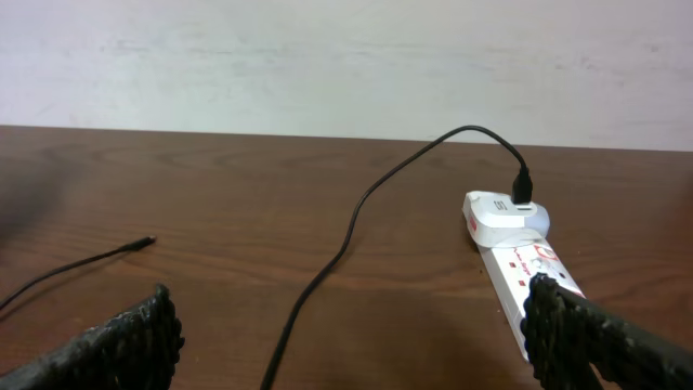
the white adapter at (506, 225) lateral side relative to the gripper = Right
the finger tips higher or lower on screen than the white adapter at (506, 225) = Lower
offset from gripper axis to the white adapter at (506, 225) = Right: 148mm and down: 90mm
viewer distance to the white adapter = 322mm
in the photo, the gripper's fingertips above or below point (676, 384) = Above
